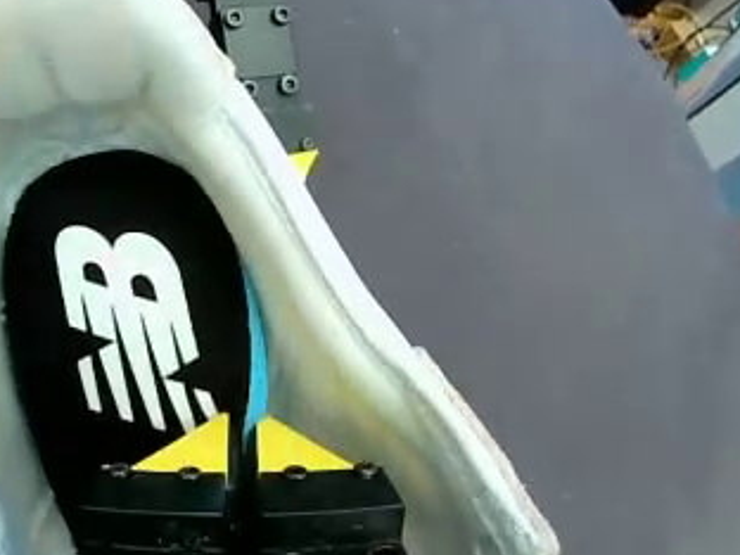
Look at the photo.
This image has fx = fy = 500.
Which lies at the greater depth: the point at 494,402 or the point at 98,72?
The point at 494,402.

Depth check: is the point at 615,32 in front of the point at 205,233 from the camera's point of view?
No.

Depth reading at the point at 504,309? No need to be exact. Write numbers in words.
Two hundred ten millimetres.

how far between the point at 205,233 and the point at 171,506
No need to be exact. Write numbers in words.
Sixty-five millimetres.

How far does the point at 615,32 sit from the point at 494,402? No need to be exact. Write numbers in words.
Two hundred eighty-four millimetres.

